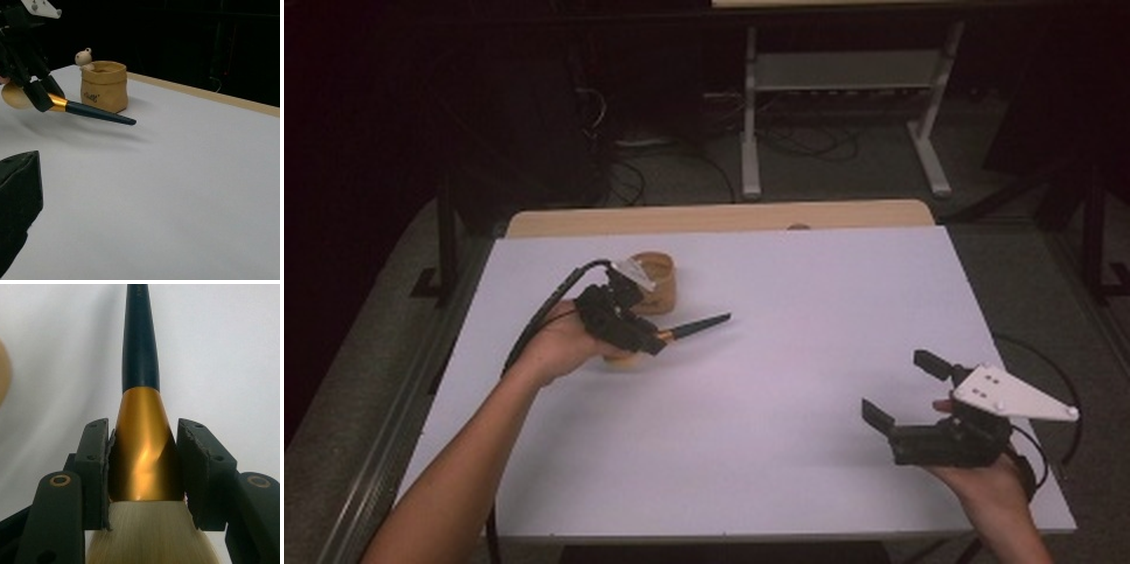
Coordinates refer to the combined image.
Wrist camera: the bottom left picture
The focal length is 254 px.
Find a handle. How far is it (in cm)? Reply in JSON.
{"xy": [140, 348], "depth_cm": 10.3}
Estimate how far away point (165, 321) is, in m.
0.183
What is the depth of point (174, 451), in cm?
9.0
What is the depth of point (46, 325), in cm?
17.4
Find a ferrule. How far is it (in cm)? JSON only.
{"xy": [142, 459], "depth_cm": 8.4}
